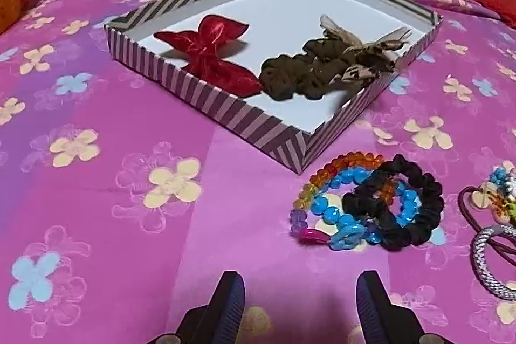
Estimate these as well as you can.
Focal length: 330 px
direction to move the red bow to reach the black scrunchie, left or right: right
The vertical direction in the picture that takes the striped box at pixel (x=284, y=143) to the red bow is up.
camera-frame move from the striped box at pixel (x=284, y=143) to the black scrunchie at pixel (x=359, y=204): 4.3 cm right, 3.6 cm down and 1.2 cm back
